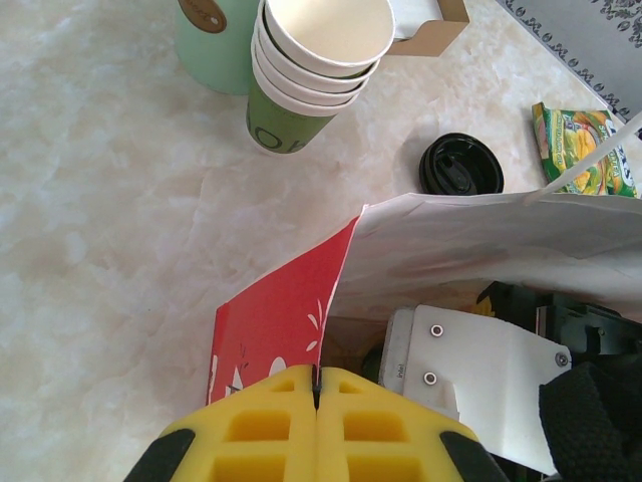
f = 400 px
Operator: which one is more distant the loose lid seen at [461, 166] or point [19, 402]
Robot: the loose lid seen at [461, 166]
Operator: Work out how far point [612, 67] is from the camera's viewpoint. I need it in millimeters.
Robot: 606mm
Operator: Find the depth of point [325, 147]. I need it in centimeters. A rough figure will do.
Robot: 41cm
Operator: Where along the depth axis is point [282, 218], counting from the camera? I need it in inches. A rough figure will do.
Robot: 15in
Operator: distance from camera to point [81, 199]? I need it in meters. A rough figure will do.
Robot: 0.32m
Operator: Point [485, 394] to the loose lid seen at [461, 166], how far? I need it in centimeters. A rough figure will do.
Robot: 33cm
